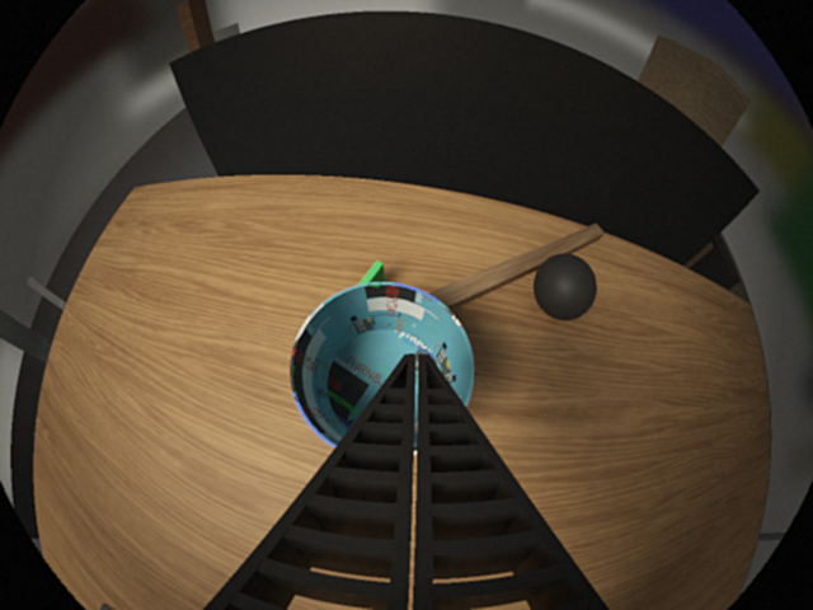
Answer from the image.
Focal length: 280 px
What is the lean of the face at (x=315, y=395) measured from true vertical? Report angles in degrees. 5
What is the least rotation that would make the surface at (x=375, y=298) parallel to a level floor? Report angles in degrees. 88
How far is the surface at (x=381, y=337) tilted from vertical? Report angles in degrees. 89
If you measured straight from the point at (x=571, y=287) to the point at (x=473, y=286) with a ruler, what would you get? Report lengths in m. 0.092
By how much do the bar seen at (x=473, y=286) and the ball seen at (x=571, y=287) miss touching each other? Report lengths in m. 0.009
